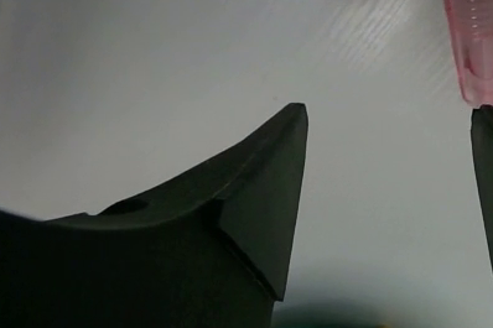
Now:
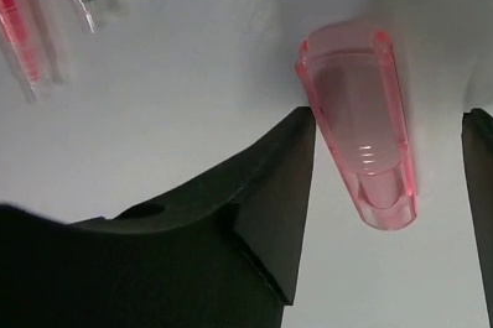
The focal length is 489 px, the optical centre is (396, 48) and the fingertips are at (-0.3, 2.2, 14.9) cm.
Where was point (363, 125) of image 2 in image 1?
out of view
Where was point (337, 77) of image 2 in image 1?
out of view
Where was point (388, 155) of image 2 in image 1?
out of view
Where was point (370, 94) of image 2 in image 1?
out of view
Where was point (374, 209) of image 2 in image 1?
[475, 79]
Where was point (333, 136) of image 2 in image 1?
out of view
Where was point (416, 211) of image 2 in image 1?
out of view
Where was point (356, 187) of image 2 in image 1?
[462, 51]
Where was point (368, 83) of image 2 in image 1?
out of view
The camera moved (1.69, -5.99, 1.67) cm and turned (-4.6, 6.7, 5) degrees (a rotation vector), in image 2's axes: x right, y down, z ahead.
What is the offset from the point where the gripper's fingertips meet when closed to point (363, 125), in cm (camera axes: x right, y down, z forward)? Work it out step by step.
Same point in image 1: out of view, so can't triangulate
Depth ≈ 14.2 cm
Right of the camera = (x − centre x) × depth / focal length = (363 − 396) × 14.2 / 489 = -1.0 cm
Down from the camera = (y − centre y) × depth / focal length = (125 − 48) × 14.2 / 489 = 2.2 cm
Offset = (right, down, depth) − fingertips = (-1.0, 2.2, 14.2) − (-0.3, 2.2, 14.9) = (-0.7, 0.0, -0.7) cm
Is that point where the fingertips would close? yes
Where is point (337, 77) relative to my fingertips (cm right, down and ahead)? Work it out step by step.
Same point in image 1: out of view, so can't triangulate
Depth ≈ 13.4 cm
Right of the camera = (x − centre x) × depth / focal length = (337 − 396) × 13.4 / 489 = -1.6 cm
Down from the camera = (y − centre y) × depth / focal length = (77 − 48) × 13.4 / 489 = 0.8 cm
Offset = (right, down, depth) − fingertips = (-1.6, 0.8, 13.4) − (-0.3, 2.2, 14.9) = (-1.3, -1.4, -1.5) cm
Is that point where the fingertips would close? no
